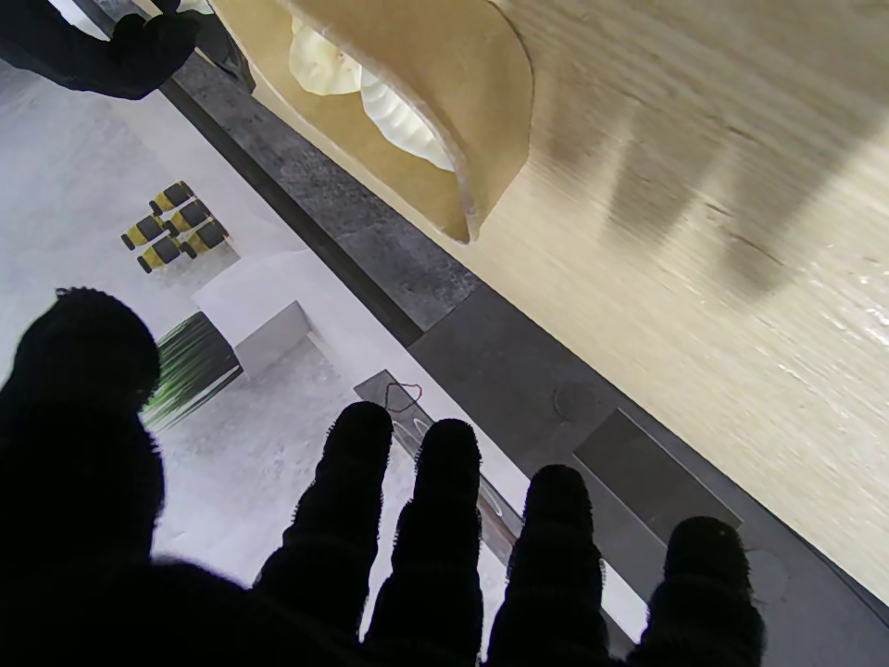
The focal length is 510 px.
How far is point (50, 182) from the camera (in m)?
0.653
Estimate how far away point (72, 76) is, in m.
0.313
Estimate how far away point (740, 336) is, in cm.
21.6
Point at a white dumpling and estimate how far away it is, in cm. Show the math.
Position in the image: (325, 70)
Endpoints: (290, 45), (352, 92)
Size in the image = √((352 − 290)² + (92 − 45)²) = 78 px
Real size ≈ 3.9 cm
Distance = focal length × real size / size in the image = 510 × 3.9 / 78 = 25.5 cm
